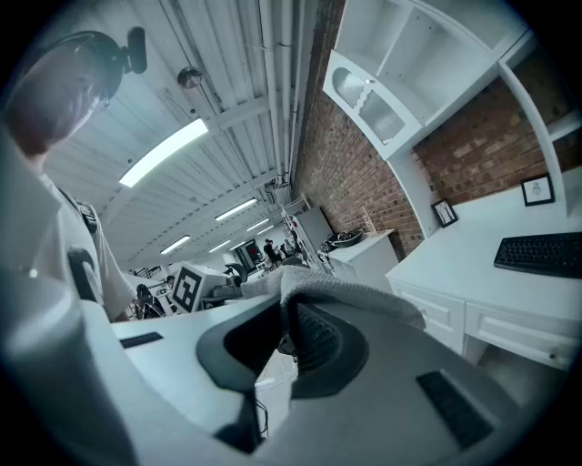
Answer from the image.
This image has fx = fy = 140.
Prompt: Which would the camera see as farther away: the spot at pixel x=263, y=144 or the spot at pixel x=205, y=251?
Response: the spot at pixel x=205, y=251

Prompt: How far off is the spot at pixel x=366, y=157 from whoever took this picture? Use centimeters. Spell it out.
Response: one hundred thirteen centimetres

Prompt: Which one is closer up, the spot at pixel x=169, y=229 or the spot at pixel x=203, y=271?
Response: the spot at pixel x=203, y=271

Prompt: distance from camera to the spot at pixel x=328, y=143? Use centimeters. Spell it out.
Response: one hundred fifty-five centimetres

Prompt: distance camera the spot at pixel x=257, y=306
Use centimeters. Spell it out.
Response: eight centimetres

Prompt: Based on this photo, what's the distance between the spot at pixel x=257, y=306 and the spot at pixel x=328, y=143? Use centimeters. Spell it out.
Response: one hundred ninety-two centimetres

